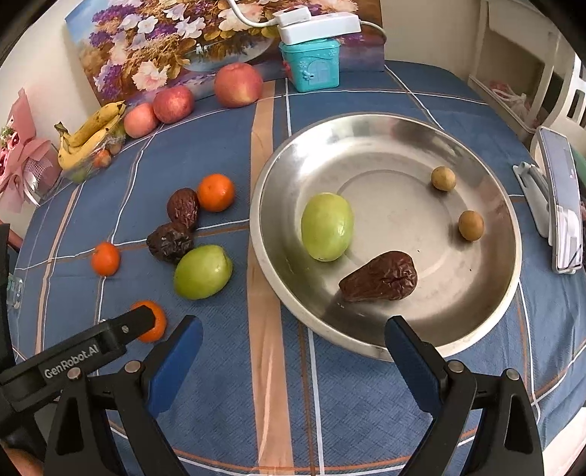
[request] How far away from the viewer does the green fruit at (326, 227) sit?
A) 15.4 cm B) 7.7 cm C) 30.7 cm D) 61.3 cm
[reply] A
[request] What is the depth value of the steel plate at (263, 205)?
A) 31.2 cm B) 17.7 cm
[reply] B
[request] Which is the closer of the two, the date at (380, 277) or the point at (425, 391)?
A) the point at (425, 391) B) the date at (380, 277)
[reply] A
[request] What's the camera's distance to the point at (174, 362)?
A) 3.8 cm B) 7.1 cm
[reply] B
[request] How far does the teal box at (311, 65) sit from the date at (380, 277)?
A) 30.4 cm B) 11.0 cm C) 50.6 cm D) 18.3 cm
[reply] A
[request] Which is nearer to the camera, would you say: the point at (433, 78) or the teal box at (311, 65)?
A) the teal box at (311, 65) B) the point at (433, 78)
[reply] A
